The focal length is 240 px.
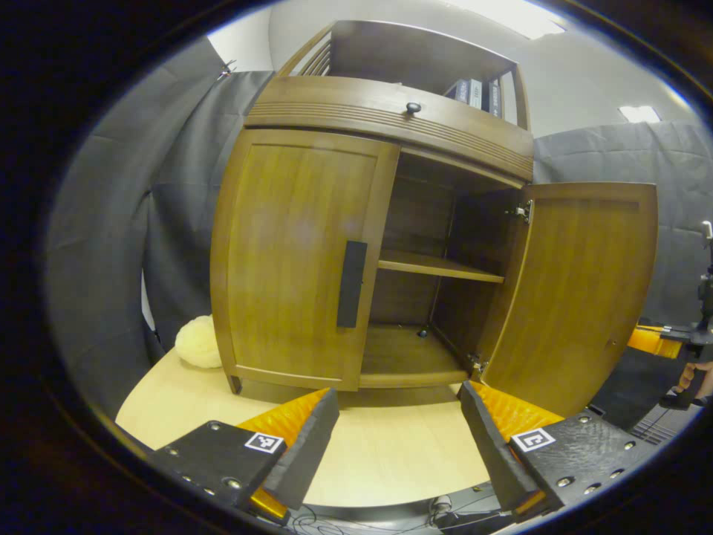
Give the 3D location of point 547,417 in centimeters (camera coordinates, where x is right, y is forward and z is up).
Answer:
(8.8, 6.4, -8.6)

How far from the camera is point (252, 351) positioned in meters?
0.408

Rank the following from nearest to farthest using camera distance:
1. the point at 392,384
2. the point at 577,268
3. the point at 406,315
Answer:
the point at 577,268 → the point at 392,384 → the point at 406,315

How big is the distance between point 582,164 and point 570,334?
120.4 cm

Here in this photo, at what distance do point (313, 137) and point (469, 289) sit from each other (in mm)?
546

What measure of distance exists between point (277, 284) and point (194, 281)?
26.46 inches

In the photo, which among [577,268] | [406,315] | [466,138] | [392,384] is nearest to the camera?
[577,268]

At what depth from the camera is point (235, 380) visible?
1.478 feet

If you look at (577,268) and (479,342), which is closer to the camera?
(577,268)

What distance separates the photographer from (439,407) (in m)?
0.498

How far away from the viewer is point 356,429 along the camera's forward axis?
0.413m

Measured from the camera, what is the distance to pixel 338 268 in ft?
1.272

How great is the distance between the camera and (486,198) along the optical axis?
0.542 m

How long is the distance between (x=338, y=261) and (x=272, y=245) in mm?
112

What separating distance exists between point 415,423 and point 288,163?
66.3cm

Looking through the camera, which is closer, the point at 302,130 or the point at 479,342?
the point at 302,130

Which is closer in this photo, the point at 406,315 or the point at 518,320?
the point at 518,320

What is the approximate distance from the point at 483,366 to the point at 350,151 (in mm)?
577

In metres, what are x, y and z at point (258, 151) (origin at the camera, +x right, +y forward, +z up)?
(-0.172, 0.328, 0.215)

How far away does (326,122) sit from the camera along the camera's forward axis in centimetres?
33.1

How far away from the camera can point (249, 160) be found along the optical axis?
0.330m

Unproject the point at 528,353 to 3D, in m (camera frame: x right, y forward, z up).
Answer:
(0.323, 0.340, -0.192)

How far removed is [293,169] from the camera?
0.344 meters
